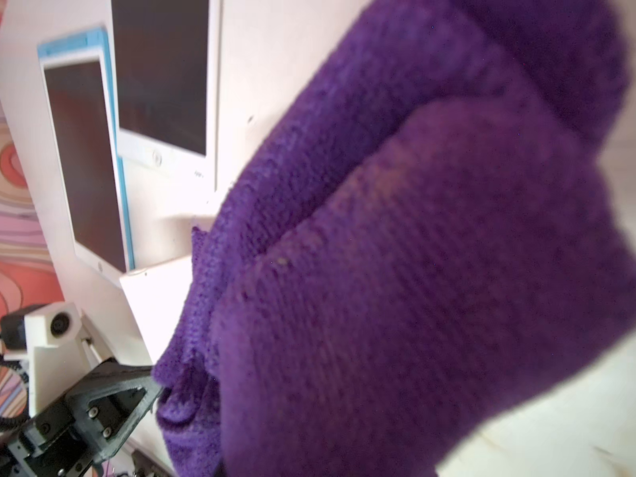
1. Guess how far point (228, 117) is from the lens. No need to be exact.
19 centimetres
2. Guess how far point (554, 406) is from the lens. No need to be exact.
13 centimetres
3. Guess how far point (200, 183) is from the lens. No need to be exact.
22 centimetres
